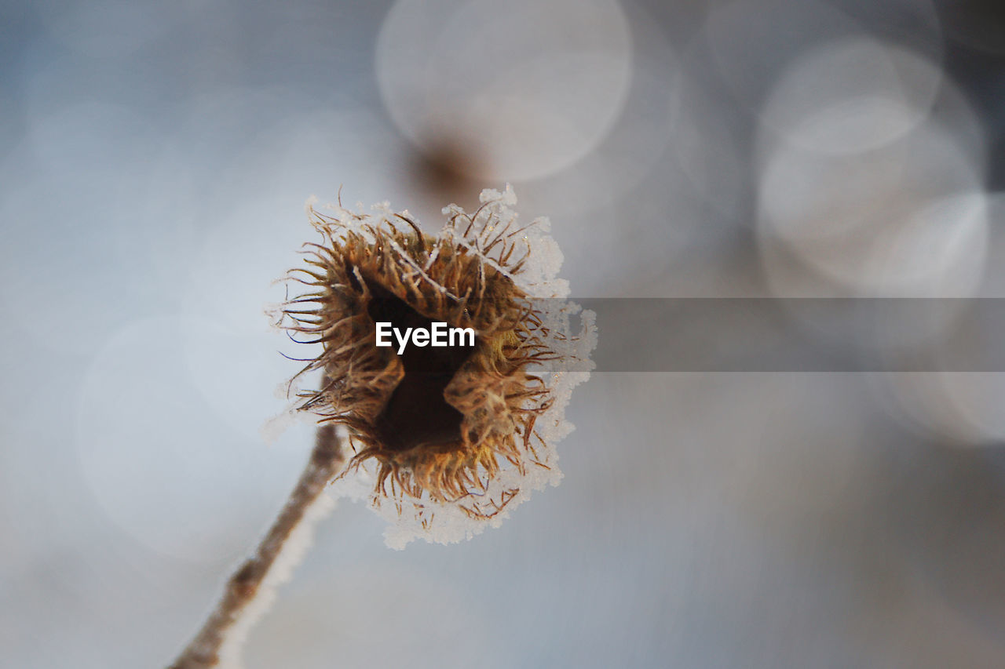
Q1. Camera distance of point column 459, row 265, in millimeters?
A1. 40 mm

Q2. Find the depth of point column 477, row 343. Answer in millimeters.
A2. 40 mm

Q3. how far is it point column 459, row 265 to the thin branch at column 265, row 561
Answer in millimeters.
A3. 28 mm

